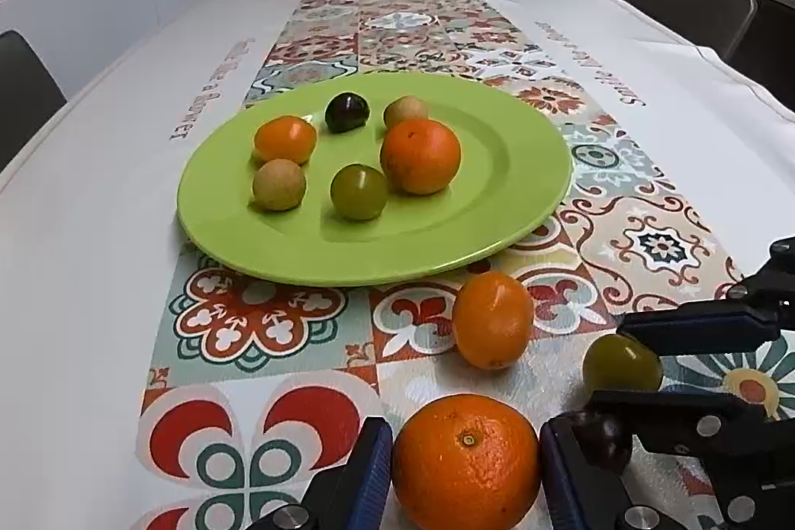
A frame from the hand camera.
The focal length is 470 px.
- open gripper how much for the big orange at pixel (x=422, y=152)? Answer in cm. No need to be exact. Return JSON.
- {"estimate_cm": 4}
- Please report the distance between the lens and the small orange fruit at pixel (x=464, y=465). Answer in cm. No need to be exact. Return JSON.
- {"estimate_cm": 10}
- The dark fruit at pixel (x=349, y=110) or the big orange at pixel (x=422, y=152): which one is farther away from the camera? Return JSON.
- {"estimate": "dark fruit"}
